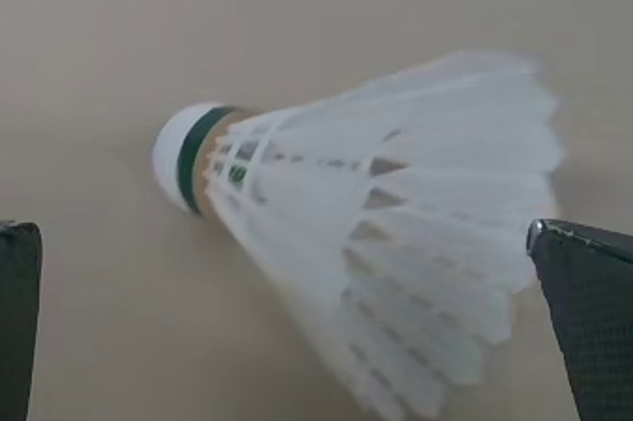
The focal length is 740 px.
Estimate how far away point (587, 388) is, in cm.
8.7
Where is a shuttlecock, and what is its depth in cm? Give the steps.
Position in the image: (384, 201)
Endpoints: (280, 291), (528, 60)
Size in the image = √((528 − 280)² + (291 − 60)²) = 339 px
Physical size ≈ 6.1 cm
Distance = focal length × physical size / size in the image = 740 × 6.1 / 339 = 13.3 cm
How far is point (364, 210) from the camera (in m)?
0.13
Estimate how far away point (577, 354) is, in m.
0.09
